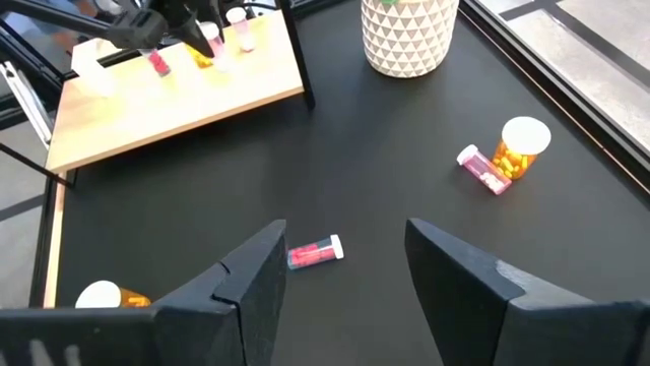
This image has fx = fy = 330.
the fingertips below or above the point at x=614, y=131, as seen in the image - below
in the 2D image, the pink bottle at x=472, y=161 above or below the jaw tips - above
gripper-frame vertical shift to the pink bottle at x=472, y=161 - down by 6.0 cm
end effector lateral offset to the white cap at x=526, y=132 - right by 20.6 cm
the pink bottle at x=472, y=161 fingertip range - 33.8 cm
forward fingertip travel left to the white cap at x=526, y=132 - 25.1 cm
